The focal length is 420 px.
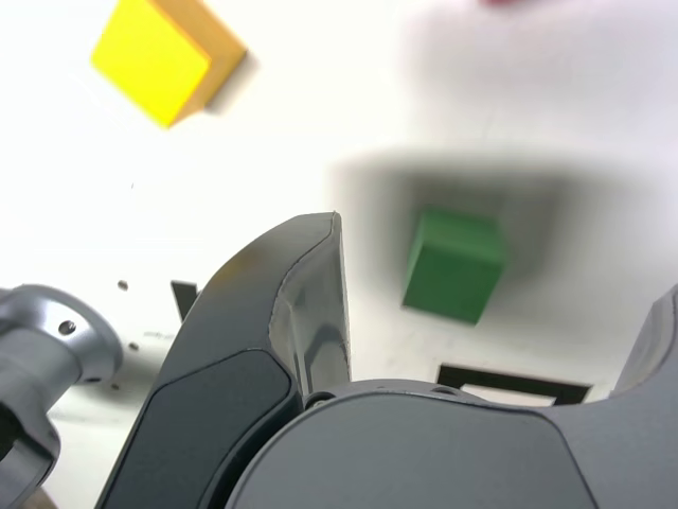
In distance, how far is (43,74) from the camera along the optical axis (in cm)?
22.3

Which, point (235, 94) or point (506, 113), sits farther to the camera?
point (235, 94)

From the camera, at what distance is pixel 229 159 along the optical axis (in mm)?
228

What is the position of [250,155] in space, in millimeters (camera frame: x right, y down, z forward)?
(-46, -54, 225)

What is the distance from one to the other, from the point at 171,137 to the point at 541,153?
0.631 ft

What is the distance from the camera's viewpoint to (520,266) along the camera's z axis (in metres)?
0.229

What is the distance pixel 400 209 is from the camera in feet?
0.737

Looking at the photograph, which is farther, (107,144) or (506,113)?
(107,144)

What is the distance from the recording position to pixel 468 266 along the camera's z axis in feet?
0.625

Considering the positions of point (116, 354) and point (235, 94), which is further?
point (116, 354)

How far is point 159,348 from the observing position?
33.3cm

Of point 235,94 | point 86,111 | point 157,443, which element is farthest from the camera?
point 86,111

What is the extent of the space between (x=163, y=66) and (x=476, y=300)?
172 millimetres

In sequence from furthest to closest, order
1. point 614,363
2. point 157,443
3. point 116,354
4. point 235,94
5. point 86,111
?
point 116,354, point 614,363, point 86,111, point 235,94, point 157,443

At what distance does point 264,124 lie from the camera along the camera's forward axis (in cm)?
21.4

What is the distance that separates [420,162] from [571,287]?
0.113 m

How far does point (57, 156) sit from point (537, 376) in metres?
0.335

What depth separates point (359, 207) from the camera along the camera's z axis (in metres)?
0.229

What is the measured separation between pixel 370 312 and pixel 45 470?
0.838ft

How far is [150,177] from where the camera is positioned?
0.245 metres

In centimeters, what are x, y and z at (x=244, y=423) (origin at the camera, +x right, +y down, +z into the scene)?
(-1.4, 2.6, 6.3)

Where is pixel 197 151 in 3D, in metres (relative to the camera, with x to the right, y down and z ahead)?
(-0.077, -0.058, 0.229)

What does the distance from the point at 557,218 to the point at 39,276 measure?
35.8 centimetres
